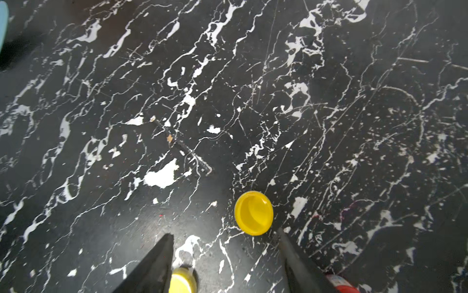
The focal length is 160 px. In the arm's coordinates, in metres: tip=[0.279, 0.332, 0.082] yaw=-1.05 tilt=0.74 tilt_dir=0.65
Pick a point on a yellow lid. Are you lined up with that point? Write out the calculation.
Yellow lid: at (254, 213)
Spot straight below the gripper: (236, 223)
Error right in the picture ~ 0.016 m
Error up in the picture ~ 0.013 m
Picture right, in the arm's axes = (cos(yaw), sin(yaw)) = (cos(-1.05), sin(-1.05)) = (0.498, -0.867)
Picture up, in the arm's axes = (-sin(yaw), cos(yaw)) = (0.867, 0.498)
Move = error right * picture right + error up * picture up = 0.016 * (0.498, -0.867) + 0.013 * (0.867, 0.498) = (0.019, -0.007) m
Goal = tip + move = (0.279, 0.332) + (0.019, -0.007) = (0.298, 0.325) m
Distance to move = sqrt(0.019**2 + (-0.007)**2) = 0.02025 m
Lined up (within 0.02 m)? 0.02025 >= 0.02, so no
